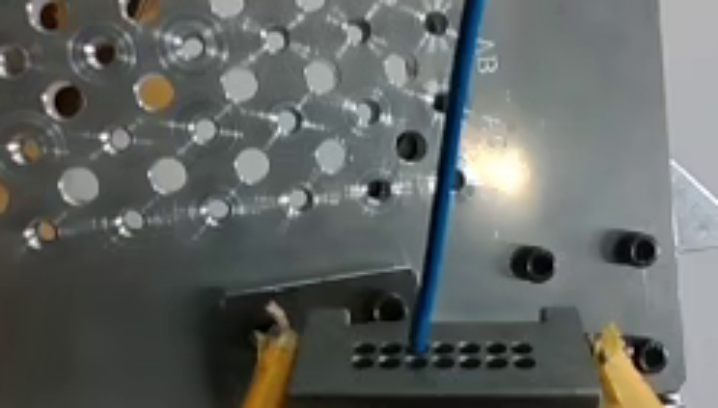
I'm checking: the grey connector @ (x=444, y=377) further than 53 mm from the camera? Yes or no? -> Yes
Length of the straight line joining the point at (x=621, y=264) and the grey connector @ (x=444, y=377)? -> About 136 mm
in the picture how much farther away the point at (x=652, y=322) is than the point at (x=484, y=386) -> About 126 mm
Looking at this photo, what's the depth of the point at (x=554, y=238)? -> About 232 mm
I want to know how far the point at (x=545, y=143) is from the camera. -> About 229 mm
Work out how far the point at (x=94, y=1) is from the camera's viewpoint. -> About 210 mm
